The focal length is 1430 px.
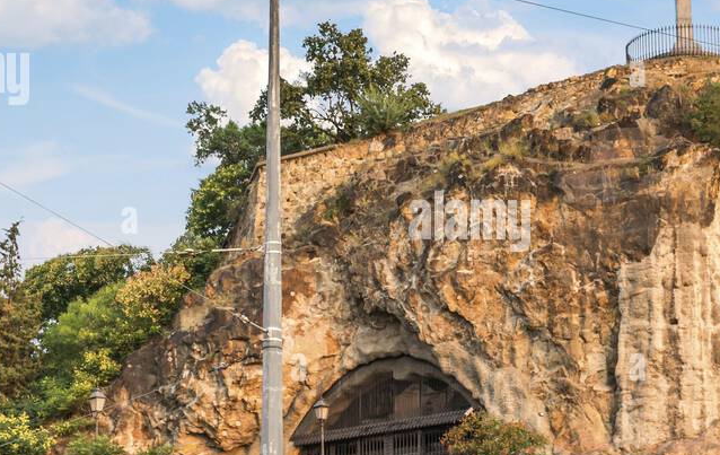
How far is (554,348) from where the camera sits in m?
33.1

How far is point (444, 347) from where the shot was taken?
1374 inches

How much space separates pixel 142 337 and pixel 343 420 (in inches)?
315

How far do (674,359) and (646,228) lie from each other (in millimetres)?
3102

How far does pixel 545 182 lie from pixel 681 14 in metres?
6.80

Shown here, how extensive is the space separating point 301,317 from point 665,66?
11.6m

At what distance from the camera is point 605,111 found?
116 ft

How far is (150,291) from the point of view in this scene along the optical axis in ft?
139

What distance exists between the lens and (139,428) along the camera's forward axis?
129ft

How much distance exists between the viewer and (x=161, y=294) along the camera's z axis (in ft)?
139

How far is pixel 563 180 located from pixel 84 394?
16.8 meters

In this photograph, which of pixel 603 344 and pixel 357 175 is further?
pixel 357 175

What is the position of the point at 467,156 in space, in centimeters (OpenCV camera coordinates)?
(274, -181, 3623)

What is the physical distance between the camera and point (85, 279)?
2176 inches

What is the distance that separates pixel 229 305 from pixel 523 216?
945cm

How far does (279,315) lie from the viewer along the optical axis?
13.1 meters

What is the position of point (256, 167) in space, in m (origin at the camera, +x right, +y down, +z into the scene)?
(-3.21, -1.86, 45.09)

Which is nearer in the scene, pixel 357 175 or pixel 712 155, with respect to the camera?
pixel 712 155

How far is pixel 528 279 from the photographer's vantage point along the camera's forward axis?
33.7 m

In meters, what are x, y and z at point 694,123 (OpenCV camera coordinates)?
(7.89, -2.46, 33.34)

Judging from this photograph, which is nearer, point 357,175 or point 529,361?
point 529,361
